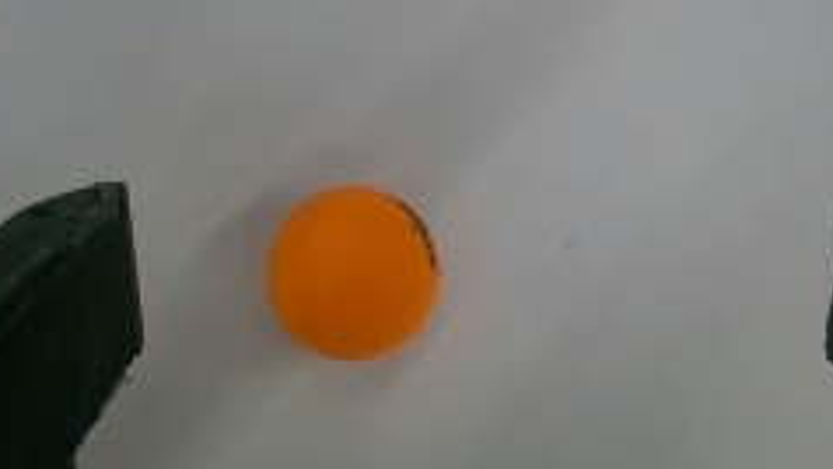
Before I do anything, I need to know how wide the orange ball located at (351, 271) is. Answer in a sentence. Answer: The orange ball located at (351, 271) measures 3.8 cm across.
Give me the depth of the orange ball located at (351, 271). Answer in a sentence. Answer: The orange ball located at (351, 271) lies at roughly 16.6 cm from the camera.
